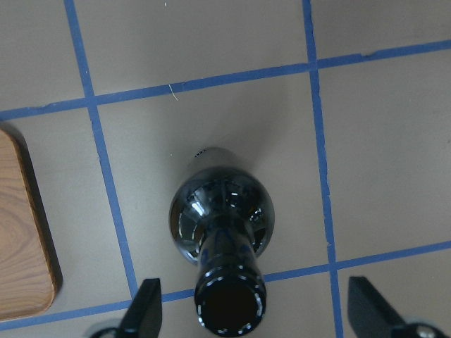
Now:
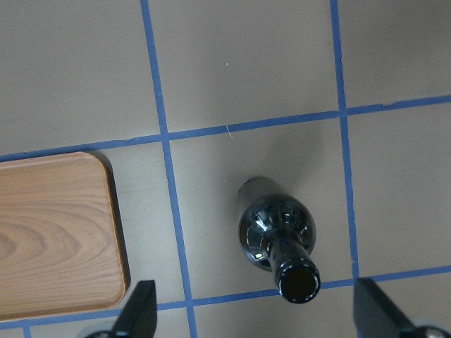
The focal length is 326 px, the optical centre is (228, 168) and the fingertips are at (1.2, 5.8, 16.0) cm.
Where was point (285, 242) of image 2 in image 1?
[225, 234]
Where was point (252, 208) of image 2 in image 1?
[188, 185]
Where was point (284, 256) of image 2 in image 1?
[215, 259]
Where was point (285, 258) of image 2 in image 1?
[215, 262]
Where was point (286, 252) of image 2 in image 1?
[222, 251]
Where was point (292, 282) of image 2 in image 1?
[222, 303]
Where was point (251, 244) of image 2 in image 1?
[184, 237]
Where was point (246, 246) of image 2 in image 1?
[179, 239]
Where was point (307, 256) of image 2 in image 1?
[251, 257]
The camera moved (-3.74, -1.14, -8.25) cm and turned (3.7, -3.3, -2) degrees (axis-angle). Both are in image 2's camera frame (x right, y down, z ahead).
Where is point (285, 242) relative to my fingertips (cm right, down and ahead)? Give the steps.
In image 1: (225, 234)
Lens distortion: small
With the camera's turn undone = (225, 234) rotated by (-3.7, 3.3, 2) degrees = (241, 256)
Disparity in x = 241 - 285 = -44 px
Pixels from centre = 241 - 228 = 13 px
Depth = (focal length · move right - pixels from centre · move ahead) / disparity = (326 · (-3.74) - 13 · (-8.25)) / (-44) = (-1219.24 - (-107.25)) / (-44) = -1111.99 / (-44) = 25.3 cm
Right of the camera = (x - centre x) · depth / focal length = (285 - 228) · 25.3 / 326 = 4.4 cm
Down from the camera = (y - centre y) · depth / focal length = (242 - 168) · 25.3 / 326 = 5.7 cm
Offset = (right, down, depth) - fingertips = (4.4, 5.7, 25.3) - (1.2, 5.8, 16.0) = (3.2, -0.1, 9.3) cm
Between the fingers? no
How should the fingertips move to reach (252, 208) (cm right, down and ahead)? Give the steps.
In image 1: (188, 185)
Lens distortion: small
With the camera's turn undone = (188, 185) rotated by (-3.7, 3.3, 2) degrees = (206, 205)
Disparity in x = 206 - 252 = -46 px
Pixels from centre = 206 - 228 = -22 px
Depth = (focal length · move right - pixels from centre · move ahead) / disparity = (326 · (-3.74) - (-22) · (-8.25)) / (-46) = (-1219.24 - 181.5) / (-46) = -1400.74 / (-46) = 30.5 cm
Right of the camera = (x - centre x) · depth / focal length = (252 - 228) · 30.5 / 326 = 2.2 cm
Down from the camera = (y - centre y) · depth / focal length = (208 - 168) · 30.5 / 326 = 3.7 cm
Offset = (right, down, depth) - fingertips = (2.2, 3.7, 30.5) - (1.2, 5.8, 16.0) = (1.0, -2.1, 14.5) cm
Between the fingers? no
